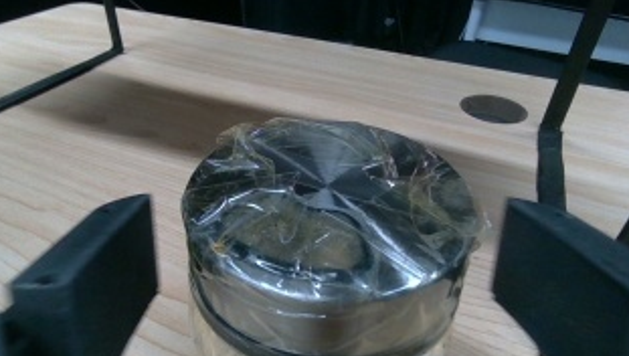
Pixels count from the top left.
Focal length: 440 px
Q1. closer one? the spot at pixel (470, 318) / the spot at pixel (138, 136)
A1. the spot at pixel (470, 318)

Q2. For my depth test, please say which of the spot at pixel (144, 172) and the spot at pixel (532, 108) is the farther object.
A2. the spot at pixel (532, 108)

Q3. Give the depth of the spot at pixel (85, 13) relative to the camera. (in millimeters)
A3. roughly 597 millimeters

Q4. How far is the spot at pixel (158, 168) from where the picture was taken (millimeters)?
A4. roughly 304 millimeters

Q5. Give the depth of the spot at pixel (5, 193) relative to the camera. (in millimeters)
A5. roughly 272 millimeters

